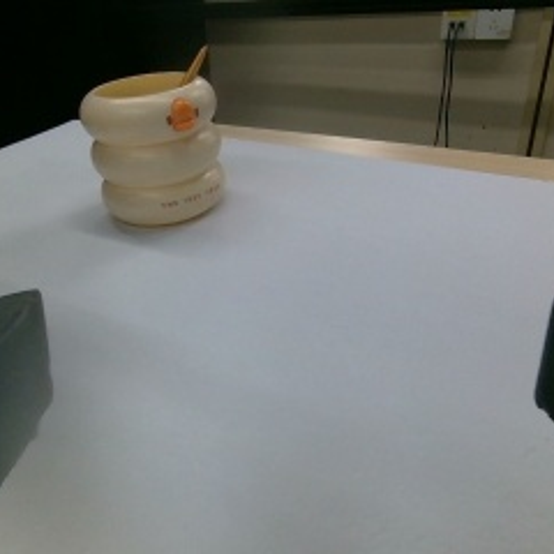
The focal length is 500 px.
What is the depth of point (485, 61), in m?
1.323
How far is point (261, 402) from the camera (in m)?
0.229
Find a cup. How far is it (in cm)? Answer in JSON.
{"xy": [146, 114], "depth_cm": 34.0}
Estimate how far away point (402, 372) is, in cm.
23.5
